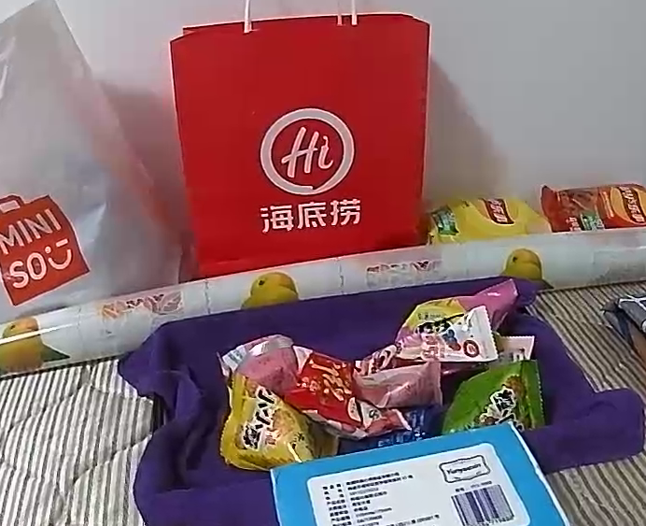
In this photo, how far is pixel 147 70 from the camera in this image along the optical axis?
585 mm

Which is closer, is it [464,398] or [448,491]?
[448,491]

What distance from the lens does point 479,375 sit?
15.86 inches

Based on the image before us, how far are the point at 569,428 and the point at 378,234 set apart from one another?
0.281 metres

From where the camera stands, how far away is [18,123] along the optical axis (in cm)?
41.7

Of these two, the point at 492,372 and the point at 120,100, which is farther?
the point at 120,100

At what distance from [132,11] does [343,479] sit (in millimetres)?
514

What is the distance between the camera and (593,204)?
0.665 m

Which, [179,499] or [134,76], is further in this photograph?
[134,76]

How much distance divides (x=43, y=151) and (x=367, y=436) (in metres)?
0.352

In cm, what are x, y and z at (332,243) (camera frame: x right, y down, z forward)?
(0.9, -2.0, 57.5)

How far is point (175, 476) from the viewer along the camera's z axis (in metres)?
0.367

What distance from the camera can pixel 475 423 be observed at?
38.1 centimetres

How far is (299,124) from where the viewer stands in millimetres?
510

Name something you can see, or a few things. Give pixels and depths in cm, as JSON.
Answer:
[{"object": "white plastic shopping bag", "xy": [14, 172], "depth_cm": 44.2}, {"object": "yellow chip bag", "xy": [490, 220], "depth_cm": 63.1}, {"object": "duck-patterned roll", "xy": [341, 284], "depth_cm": 52.8}, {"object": "orange chip bag", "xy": [607, 206], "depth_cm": 66.4}, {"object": "red paper bag", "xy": [303, 144], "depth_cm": 51.9}, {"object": "purple cloth", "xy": [182, 462], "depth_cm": 38.7}]

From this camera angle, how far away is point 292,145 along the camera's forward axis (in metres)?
0.520

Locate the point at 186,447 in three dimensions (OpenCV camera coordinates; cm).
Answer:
(-10.4, 13.0, 39.9)

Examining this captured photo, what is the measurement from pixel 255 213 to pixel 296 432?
0.807 ft
